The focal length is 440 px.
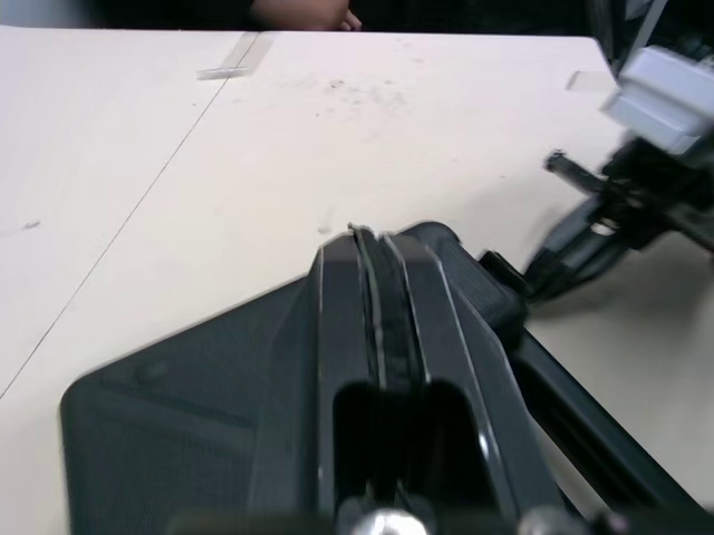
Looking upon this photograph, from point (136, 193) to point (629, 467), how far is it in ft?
1.24

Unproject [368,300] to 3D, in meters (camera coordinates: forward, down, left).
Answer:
(0.068, 0.005, -0.002)

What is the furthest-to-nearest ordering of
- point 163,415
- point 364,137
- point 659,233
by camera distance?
point 364,137 → point 659,233 → point 163,415

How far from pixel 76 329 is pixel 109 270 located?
0.173 feet

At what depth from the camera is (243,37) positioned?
559 millimetres

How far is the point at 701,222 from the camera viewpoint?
20.4cm

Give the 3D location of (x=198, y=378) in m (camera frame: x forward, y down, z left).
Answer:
(0.169, 0.043, 0.061)

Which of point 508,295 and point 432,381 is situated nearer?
point 432,381

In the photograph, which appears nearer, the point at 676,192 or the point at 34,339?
the point at 676,192

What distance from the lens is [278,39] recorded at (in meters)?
0.54

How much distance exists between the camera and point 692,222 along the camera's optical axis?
20.5 centimetres

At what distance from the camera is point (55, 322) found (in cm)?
28.2

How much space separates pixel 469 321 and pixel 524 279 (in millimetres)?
189

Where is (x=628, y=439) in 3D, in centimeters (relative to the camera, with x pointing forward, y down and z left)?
(17.4, 7.0, -10.9)

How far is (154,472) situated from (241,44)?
1.752ft

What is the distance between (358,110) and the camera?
41.7 centimetres

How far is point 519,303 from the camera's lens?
0.579ft

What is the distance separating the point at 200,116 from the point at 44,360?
270mm

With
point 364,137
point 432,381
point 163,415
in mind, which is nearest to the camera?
point 432,381

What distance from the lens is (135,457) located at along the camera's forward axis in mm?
155

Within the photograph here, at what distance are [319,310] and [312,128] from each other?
0.36 metres

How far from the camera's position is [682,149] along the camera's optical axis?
17.2cm

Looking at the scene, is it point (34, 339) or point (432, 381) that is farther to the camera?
point (34, 339)
